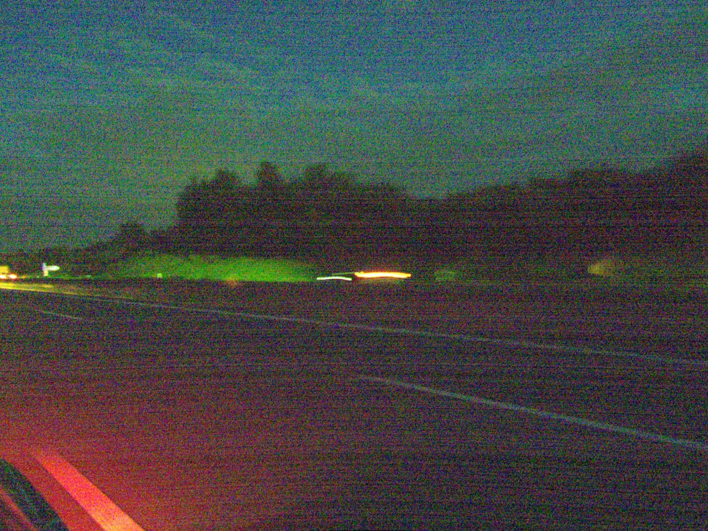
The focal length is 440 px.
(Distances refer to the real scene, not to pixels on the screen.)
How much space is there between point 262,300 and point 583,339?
10834mm

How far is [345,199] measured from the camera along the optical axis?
47607 millimetres

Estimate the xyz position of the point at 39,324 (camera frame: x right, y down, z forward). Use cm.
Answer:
(-919, 167, 1322)

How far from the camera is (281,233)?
5073 centimetres

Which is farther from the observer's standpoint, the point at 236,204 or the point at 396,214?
the point at 236,204

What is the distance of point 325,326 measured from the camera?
11.1 metres

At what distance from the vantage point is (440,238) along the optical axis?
1574 inches

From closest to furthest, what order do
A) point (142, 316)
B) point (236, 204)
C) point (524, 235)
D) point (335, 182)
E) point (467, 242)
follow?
point (142, 316)
point (524, 235)
point (467, 242)
point (335, 182)
point (236, 204)

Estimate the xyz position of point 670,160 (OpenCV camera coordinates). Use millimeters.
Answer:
(25405, -8208, 34609)

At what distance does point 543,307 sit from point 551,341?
1.23 m

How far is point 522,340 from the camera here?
846 centimetres

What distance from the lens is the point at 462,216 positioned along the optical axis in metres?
39.7

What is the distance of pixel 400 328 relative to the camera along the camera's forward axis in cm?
1013

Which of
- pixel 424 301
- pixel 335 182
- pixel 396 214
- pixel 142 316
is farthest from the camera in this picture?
pixel 335 182

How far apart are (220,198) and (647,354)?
63.4 meters

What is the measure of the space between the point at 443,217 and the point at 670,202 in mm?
17020

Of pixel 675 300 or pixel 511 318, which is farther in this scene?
pixel 511 318

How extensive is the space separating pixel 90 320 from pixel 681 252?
3158cm

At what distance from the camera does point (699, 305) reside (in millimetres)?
7344

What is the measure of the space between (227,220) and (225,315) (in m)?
45.3

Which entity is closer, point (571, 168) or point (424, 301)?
point (424, 301)

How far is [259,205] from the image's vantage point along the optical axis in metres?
55.8

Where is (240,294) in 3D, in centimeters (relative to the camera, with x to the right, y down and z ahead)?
(-430, 107, 1699)
